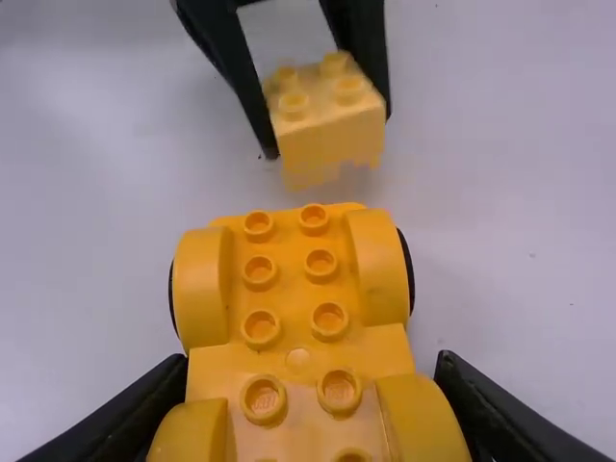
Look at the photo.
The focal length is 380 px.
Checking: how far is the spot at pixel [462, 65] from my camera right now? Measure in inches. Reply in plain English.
The range from the camera to the spot at pixel [462, 65] is 8 inches.
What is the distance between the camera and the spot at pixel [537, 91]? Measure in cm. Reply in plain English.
The spot at pixel [537, 91] sits 17 centimeters from the camera.
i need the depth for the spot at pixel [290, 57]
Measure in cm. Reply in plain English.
In this image, the depth of the spot at pixel [290, 57] is roughly 21 centimeters.
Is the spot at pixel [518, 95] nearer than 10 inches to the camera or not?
Yes
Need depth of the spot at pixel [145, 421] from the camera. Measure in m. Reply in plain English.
The depth of the spot at pixel [145, 421] is 0.07 meters.
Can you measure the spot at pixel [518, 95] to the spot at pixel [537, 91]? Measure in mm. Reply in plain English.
Measured in 3D, the distance from the spot at pixel [518, 95] to the spot at pixel [537, 91] is 10 millimeters.
